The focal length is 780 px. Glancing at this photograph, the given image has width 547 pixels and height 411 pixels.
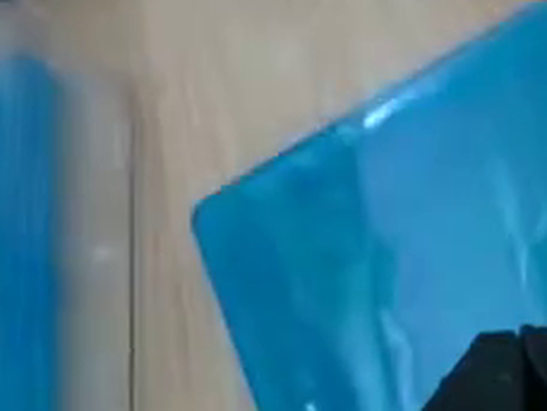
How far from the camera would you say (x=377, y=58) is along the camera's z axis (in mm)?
201

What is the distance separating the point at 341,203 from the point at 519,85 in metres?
0.050

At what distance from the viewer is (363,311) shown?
6.82 inches

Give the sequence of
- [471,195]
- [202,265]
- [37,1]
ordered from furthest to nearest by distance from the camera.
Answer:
[37,1]
[202,265]
[471,195]

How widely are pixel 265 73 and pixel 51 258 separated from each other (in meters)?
0.075

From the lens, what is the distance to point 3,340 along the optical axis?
0.206 meters

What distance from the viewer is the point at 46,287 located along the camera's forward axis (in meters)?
0.218

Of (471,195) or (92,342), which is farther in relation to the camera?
(92,342)

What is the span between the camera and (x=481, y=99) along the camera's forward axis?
0.179 metres

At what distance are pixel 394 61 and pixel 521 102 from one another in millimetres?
38

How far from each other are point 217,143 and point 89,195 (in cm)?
4.0

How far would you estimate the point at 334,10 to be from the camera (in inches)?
8.41

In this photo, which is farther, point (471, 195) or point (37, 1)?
point (37, 1)

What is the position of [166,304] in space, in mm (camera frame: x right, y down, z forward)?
(-26, 25, 205)

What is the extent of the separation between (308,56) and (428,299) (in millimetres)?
79

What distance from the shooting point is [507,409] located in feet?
0.247

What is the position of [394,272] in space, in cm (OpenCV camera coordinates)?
(2.7, 1.5, 17.3)

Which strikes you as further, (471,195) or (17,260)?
(17,260)

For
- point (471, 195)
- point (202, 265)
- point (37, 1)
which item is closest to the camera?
point (471, 195)

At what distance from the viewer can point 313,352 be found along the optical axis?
0.575ft

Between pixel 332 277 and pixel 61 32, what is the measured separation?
0.430 feet

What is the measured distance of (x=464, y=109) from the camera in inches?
7.11

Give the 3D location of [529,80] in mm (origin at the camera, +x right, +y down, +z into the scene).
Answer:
(60, -29, 175)
